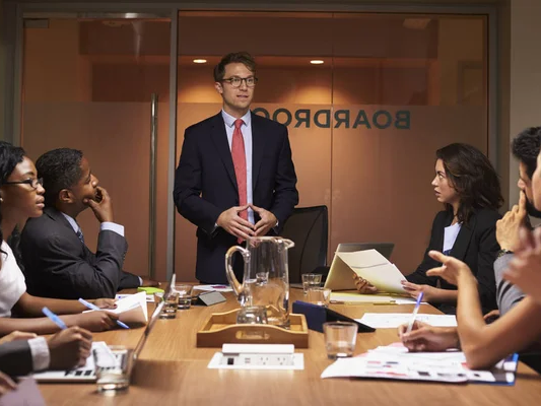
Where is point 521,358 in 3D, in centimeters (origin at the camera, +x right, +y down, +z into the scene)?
(68, 42, 204)

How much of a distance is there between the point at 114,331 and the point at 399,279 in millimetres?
1294

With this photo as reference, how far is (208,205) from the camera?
386 centimetres

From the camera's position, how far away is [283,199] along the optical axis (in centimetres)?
412

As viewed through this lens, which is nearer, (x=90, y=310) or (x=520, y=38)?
(x=90, y=310)

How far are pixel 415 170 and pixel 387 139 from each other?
304mm

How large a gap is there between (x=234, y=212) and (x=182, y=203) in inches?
18.8

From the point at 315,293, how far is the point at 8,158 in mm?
1165

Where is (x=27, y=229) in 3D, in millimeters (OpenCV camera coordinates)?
(-898, 100, 2785)

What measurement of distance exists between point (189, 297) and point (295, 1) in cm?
330

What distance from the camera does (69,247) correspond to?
2.77 meters

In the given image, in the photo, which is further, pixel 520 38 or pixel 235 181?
pixel 520 38

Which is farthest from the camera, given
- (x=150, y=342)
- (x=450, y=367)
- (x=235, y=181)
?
(x=235, y=181)

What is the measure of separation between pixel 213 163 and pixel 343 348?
250 centimetres

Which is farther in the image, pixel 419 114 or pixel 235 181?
pixel 419 114

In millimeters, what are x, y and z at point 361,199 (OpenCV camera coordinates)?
(670, -26, 5531)

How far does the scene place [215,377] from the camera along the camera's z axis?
1.65 meters

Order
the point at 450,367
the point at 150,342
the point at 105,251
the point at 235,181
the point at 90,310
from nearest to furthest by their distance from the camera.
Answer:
1. the point at 450,367
2. the point at 150,342
3. the point at 90,310
4. the point at 105,251
5. the point at 235,181

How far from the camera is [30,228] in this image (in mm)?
2777

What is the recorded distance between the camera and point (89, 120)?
5521 mm

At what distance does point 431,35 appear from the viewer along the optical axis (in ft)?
18.2

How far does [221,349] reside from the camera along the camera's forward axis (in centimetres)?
196

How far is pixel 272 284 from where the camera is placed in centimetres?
213
